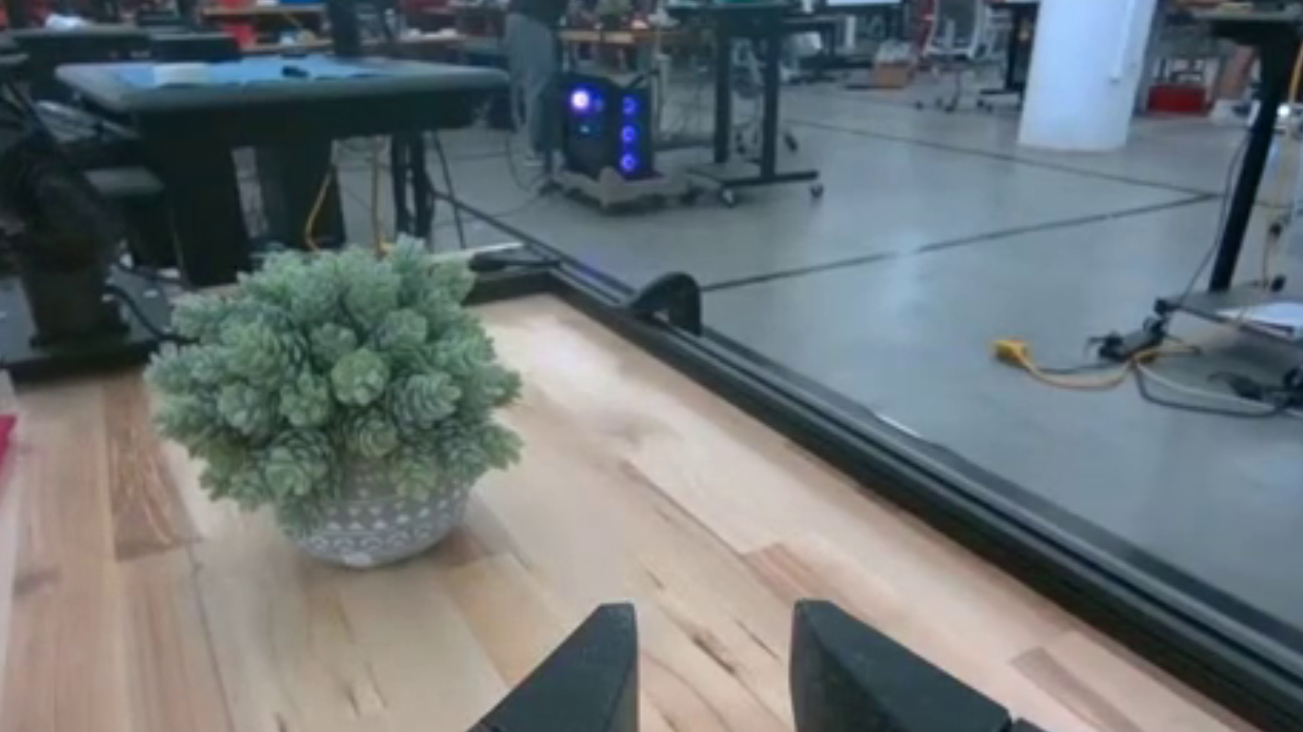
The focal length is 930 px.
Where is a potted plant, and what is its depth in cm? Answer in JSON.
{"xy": [332, 384], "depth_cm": 35.4}
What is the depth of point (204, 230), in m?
1.051
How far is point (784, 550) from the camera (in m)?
0.443
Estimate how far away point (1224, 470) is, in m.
2.232
